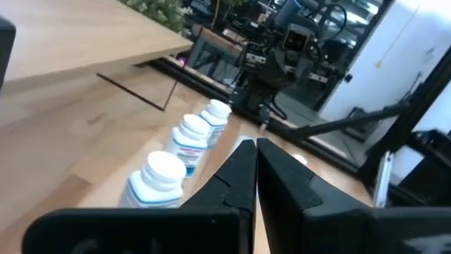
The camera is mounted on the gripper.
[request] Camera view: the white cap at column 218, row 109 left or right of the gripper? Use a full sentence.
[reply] To center on the white cap at column 218, row 109, the arm must translate left.
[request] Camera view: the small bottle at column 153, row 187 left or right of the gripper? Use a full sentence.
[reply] To center on the small bottle at column 153, row 187, the arm must translate left.
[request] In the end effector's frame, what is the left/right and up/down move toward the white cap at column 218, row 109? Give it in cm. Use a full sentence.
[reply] In the end effector's frame, pointing the fingers straight at the white cap at column 218, row 109 calls for a shift of 2.7 centimeters to the left and 12.1 centimeters down.
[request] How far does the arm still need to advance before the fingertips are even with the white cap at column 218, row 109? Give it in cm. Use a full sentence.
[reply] The axial distance from the jaws to the white cap at column 218, row 109 is 35.6 centimeters.
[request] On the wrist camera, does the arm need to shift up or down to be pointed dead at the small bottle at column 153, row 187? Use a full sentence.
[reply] To point right at the small bottle at column 153, row 187, the image-frame shift for the gripper is down.
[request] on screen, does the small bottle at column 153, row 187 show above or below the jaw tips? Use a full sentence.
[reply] The small bottle at column 153, row 187 appears below the jaw tips in the shot.
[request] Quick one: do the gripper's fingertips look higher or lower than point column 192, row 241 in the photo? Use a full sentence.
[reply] In the photo, the gripper's fingertips appear higher than point column 192, row 241.
